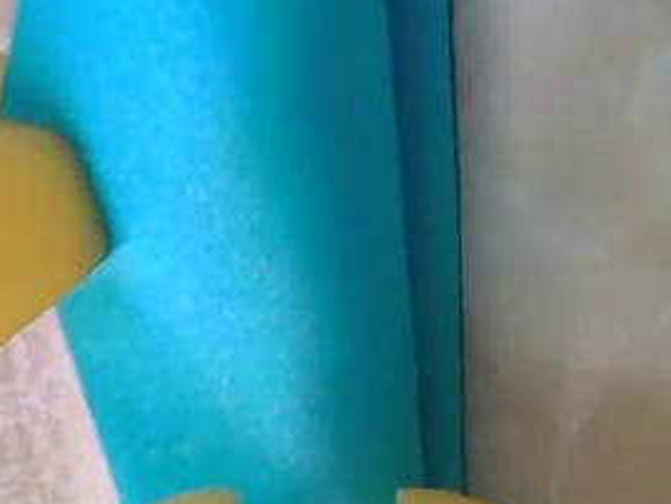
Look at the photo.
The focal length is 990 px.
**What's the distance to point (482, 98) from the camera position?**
roughly 9.0 cm

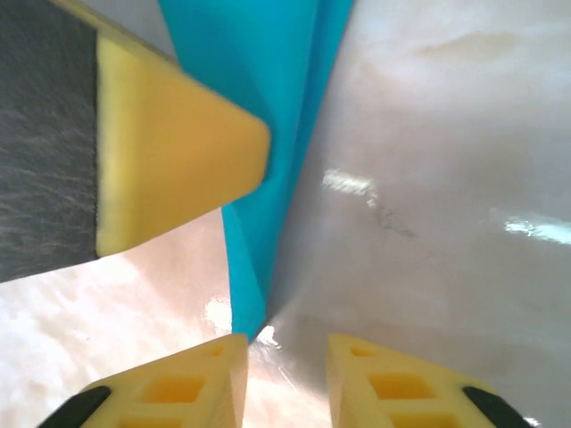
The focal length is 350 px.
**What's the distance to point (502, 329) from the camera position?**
roughly 8.8 cm

